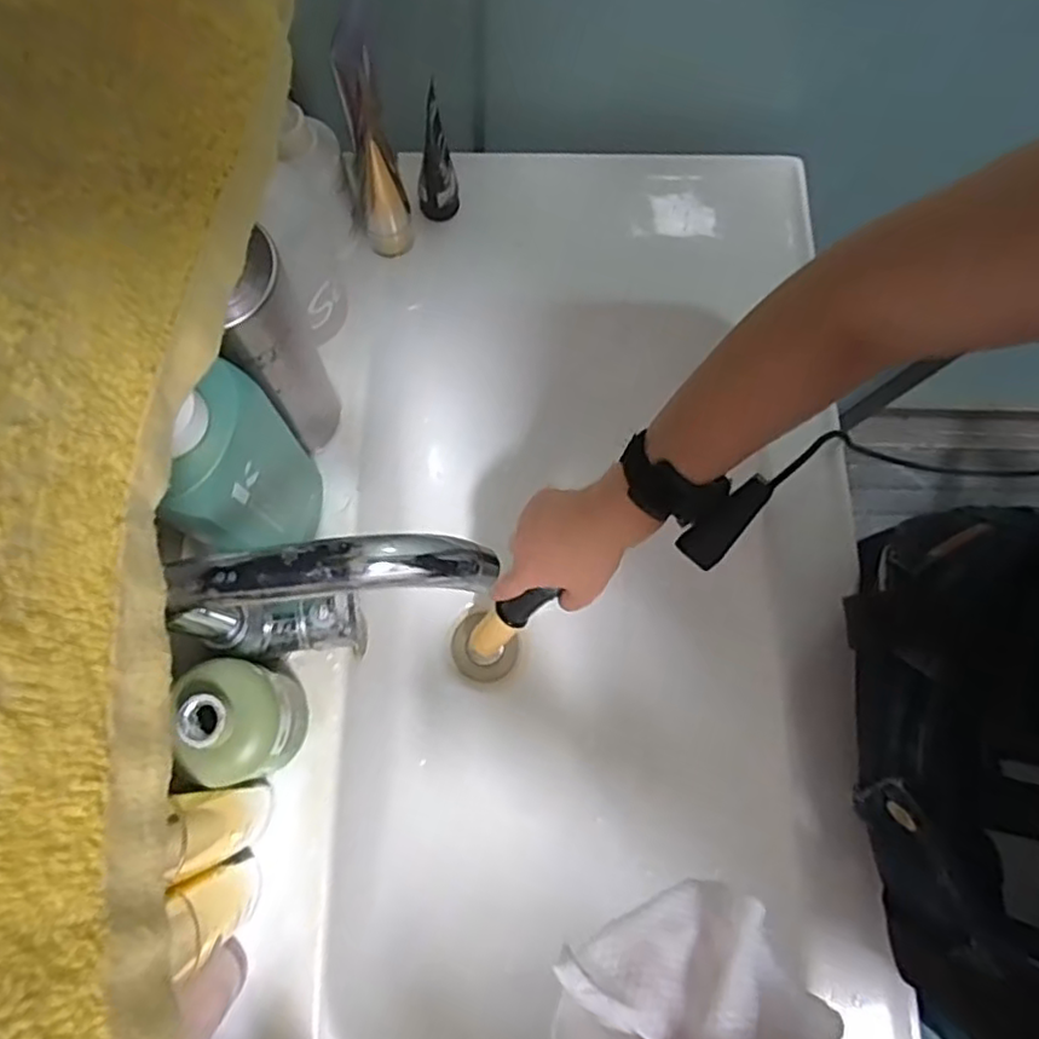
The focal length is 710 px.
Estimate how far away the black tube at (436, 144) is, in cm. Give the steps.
Edges: (432, 79), (445, 222)
Physical size ≈ 11.0 cm
Size in the image = √((445 − 432)² + (222 − 79)²) = 144 px
Depth = focal length × physical size ÷ size in the image = 710 × 11.0 ÷ 144 = 54.2 cm
